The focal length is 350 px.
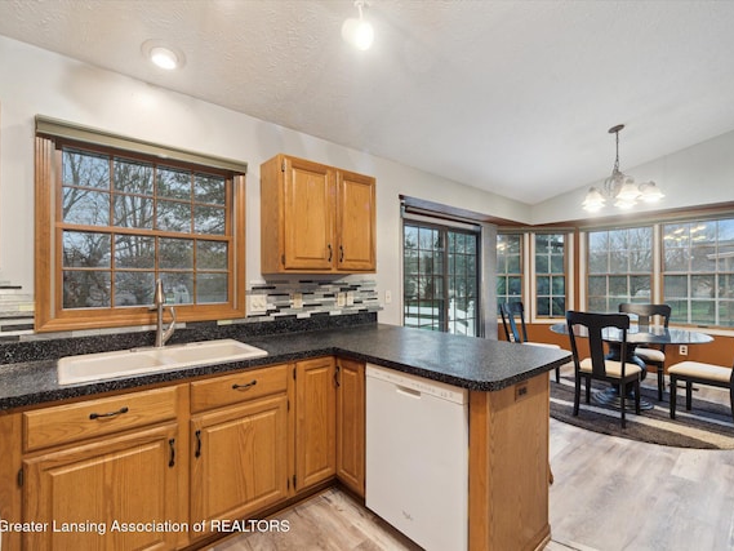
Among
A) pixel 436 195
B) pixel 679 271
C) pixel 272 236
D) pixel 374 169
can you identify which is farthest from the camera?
pixel 679 271

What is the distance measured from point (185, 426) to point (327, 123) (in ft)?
6.87

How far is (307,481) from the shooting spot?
193 centimetres

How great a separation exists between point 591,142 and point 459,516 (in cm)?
359

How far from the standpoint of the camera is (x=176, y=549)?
1.53 m

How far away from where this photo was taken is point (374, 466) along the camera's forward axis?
1.79 m

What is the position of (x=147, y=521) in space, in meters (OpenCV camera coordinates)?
(-0.91, 1.02, 1.46)

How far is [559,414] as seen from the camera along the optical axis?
3223 millimetres

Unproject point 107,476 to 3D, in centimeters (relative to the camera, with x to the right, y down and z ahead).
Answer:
(-101, 79, 138)

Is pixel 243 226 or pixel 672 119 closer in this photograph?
pixel 243 226

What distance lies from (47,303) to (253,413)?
1137 mm

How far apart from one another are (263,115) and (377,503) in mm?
2443

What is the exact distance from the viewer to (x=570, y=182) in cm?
453

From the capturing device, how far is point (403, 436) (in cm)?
163

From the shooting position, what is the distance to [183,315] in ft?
7.05

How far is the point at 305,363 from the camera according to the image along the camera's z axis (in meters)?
1.93

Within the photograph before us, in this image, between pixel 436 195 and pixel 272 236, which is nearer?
pixel 272 236

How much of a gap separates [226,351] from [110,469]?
0.77 metres

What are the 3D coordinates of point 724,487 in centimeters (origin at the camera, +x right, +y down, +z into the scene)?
(216, 128, 212)

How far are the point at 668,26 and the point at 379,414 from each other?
279 cm

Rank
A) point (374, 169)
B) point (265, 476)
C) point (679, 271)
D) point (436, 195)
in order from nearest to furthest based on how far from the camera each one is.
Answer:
point (265, 476) → point (374, 169) → point (436, 195) → point (679, 271)

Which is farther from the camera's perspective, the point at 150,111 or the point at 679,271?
the point at 679,271

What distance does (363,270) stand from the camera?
2.63 metres
